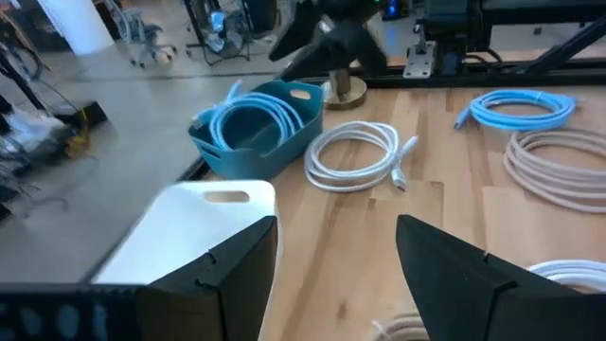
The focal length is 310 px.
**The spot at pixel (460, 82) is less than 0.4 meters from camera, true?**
no

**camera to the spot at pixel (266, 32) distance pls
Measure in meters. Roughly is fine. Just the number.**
3.7

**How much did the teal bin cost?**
Can't tell from a photo.

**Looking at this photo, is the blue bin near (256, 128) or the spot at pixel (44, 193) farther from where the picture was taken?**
spot at pixel (44, 193)

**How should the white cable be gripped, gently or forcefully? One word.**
Gently

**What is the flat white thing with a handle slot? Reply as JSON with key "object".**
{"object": "cutting board or tray"}

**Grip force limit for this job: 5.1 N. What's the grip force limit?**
The grip force limit is 5.1 N.

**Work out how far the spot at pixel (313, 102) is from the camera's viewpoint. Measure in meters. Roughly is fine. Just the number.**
0.5

